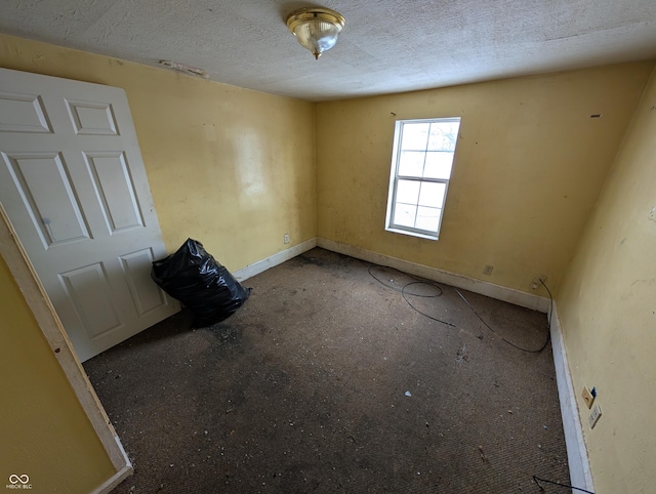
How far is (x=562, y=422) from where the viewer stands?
1426 millimetres

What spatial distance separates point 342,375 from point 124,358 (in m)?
1.65

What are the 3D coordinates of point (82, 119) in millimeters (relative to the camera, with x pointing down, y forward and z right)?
(-818, 1574, -1573)

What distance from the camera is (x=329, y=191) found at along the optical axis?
3.52 meters

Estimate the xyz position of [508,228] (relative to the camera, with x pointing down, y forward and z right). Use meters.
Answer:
(-0.18, 2.36, 1.74)

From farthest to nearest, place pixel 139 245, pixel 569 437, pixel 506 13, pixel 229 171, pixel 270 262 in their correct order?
pixel 270 262
pixel 229 171
pixel 139 245
pixel 569 437
pixel 506 13

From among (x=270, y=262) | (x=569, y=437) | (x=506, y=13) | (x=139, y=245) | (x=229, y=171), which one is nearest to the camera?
(x=506, y=13)

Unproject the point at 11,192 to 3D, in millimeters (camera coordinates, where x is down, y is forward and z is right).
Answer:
(-313, 1402, -1805)

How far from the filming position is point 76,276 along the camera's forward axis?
1705mm

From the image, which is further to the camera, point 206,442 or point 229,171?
point 229,171

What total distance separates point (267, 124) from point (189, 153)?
3.13ft

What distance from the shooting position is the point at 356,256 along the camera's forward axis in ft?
11.7

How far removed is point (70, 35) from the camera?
1.31 m

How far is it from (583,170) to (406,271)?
71.7 inches

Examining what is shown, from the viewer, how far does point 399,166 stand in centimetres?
293

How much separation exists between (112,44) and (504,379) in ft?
10.7

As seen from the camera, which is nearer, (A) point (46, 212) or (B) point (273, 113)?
(A) point (46, 212)

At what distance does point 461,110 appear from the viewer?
2.32m

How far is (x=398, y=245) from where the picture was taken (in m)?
3.15

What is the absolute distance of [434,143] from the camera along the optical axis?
265 cm

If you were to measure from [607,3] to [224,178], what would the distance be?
266 cm

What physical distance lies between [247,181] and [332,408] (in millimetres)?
2301

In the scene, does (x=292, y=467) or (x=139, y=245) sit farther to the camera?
(x=139, y=245)
